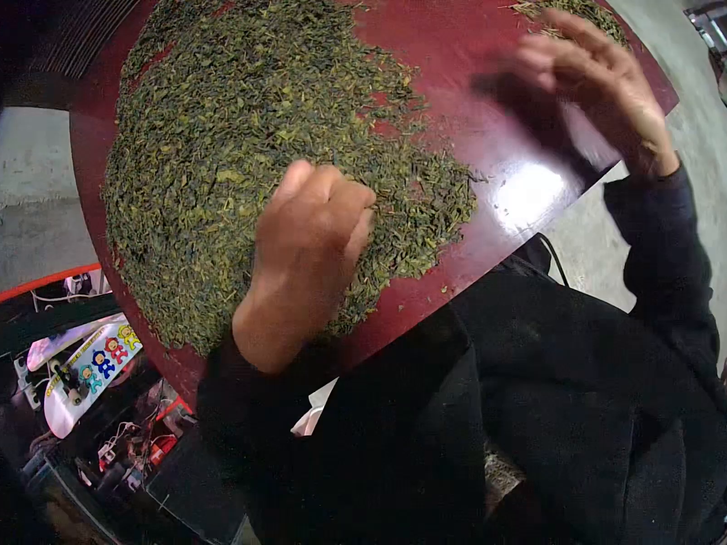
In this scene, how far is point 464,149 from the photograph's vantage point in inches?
8.55

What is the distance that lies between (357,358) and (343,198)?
6.96 inches

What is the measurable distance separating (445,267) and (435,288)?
2.1 cm

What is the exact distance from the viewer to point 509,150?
0.211m

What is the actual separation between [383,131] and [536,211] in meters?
0.157

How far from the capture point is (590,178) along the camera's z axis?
0.648 ft

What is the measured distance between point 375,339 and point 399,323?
0.029m

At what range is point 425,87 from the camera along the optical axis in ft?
0.693

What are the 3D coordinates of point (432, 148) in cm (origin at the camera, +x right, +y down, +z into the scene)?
(5.7, -10.9, 22.1)

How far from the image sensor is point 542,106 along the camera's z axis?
19.4 cm

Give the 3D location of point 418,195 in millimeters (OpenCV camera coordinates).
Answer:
(46, -66, 229)

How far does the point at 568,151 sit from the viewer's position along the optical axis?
7.81 inches

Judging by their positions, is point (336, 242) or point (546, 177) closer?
point (336, 242)

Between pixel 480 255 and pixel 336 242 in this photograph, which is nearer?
pixel 336 242

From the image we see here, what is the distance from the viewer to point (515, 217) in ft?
0.722

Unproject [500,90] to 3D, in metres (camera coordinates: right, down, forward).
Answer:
(0.124, -0.176, 0.201)

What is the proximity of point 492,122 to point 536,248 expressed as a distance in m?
0.193

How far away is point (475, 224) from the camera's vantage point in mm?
229

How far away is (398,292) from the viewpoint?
25.1 centimetres

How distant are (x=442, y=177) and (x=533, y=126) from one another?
10.8 cm
